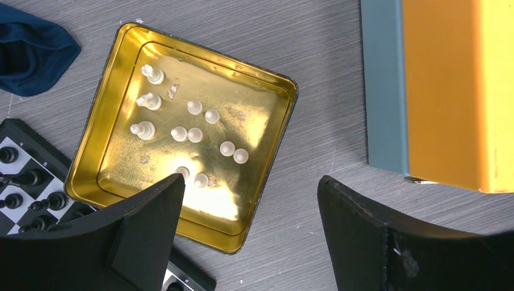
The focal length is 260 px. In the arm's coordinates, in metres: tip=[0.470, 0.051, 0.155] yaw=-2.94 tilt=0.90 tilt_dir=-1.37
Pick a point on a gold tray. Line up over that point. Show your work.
Gold tray: pixel (122, 163)
Spot straight below the gripper: (250, 169)
Error right in the image ≈ -0.138 m
Error up in the image ≈ 0.007 m
Image right, in the arm's axes = (cos(yaw), sin(yaw)) = (cos(-2.94), sin(-2.94)) = (-0.980, -0.200)
Image up, in the arm's axes = (-sin(yaw), cos(yaw)) = (0.200, -0.980)
Move = error right · image right + error up · image up = -0.138 · (-0.980, -0.200) + 0.007 · (0.200, -0.980) = (0.137, 0.021) m
New position = tip + move = (0.470, 0.051) + (0.137, 0.021) = (0.607, 0.072) m
Distance to move = √(0.137² + 0.021²) = 0.139 m
Lined up before the move (within 0.02 m)? 0.139 ≥ 0.02, so no
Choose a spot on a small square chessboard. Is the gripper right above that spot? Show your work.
Small square chessboard: pixel (36, 157)
Spot straight below the gripper: (250, 169)
Error right in the image ≈ -0.220 m
Error up in the image ≈ 0.013 m
Image right, in the arm's axes = (cos(yaw), sin(yaw)) = (cos(-2.94), sin(-2.94)) = (-0.980, -0.200)
Image up, in the arm's axes = (-sin(yaw), cos(yaw)) = (0.200, -0.980)
Move = error right · image right + error up · image up = -0.220 · (-0.980, -0.200) + 0.013 · (0.200, -0.980) = (0.218, 0.031) m
New position = tip + move = (0.470, 0.051) + (0.218, 0.031) = (0.688, 0.082) m
Distance to move = √(0.218² + 0.031²) = 0.220 m
Lined up (within 0.02 m)? 0.220 ≥ 0.02, so no
